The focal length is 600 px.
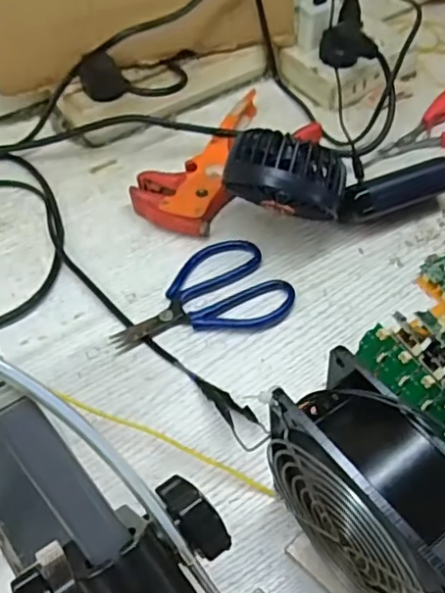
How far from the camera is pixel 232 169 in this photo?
1.445 feet

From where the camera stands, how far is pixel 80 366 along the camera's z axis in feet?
1.358

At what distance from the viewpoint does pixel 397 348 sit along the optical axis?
1.244 ft

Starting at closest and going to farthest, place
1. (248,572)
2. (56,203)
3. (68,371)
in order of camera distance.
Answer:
(248,572)
(68,371)
(56,203)

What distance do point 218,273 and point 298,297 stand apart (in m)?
0.063

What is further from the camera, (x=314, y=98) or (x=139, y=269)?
(x=314, y=98)

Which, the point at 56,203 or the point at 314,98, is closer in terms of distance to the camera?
the point at 56,203

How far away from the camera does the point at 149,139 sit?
56.0 cm

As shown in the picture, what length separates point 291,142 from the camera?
0.419 meters

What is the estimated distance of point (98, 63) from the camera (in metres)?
0.534

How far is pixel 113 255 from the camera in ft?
1.574

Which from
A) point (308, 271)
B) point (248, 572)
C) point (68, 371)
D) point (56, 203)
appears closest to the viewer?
point (248, 572)

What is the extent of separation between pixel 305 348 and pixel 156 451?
4.84 inches

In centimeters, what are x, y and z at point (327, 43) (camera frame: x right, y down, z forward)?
(9.5, -21.8, 56.7)

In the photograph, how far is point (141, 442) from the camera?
0.370 meters

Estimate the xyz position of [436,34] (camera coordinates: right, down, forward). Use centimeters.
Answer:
(21.7, -25.8, 63.5)

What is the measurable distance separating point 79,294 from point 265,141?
0.550 ft

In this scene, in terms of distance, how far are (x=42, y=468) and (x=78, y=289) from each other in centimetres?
28.8

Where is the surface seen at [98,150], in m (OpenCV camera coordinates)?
(-0.102, -0.120, 0.559)

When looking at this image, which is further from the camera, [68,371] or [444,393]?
[68,371]

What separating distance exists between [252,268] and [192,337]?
0.076m

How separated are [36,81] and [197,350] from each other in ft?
0.914

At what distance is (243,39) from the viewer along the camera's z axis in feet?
1.884
